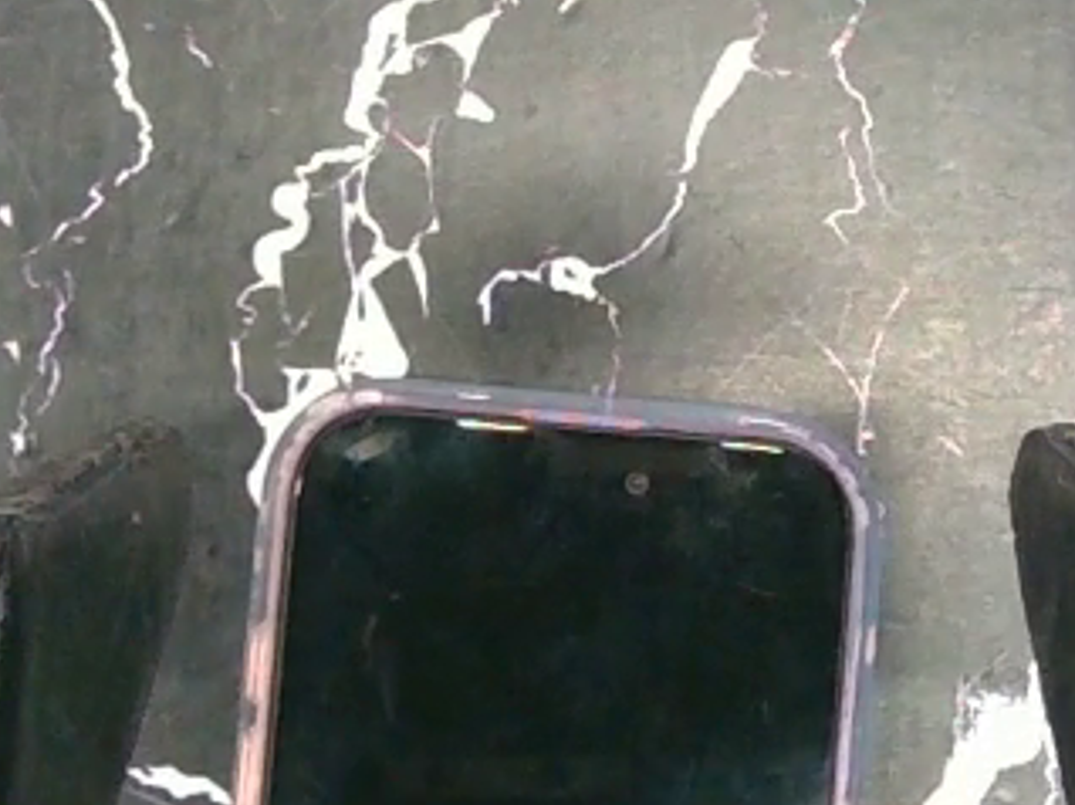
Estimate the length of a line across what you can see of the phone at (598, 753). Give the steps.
Real size: about 7.6 cm
Endpoints: (243, 723), (853, 776)
Size in the image = sqrt((853 - 243)^2 + (776 - 723)^2) = 612 px
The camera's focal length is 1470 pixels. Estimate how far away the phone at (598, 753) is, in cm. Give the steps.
Depth = focal length * real size / size in the image = 1470 * 7.6 / 612 = 18.3 cm
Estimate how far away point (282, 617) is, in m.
0.180
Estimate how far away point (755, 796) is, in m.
0.183
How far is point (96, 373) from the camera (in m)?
0.188
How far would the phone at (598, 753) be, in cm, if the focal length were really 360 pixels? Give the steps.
Depth = focal length * real size / size in the image = 360 * 7.6 / 612 = 4.5 cm
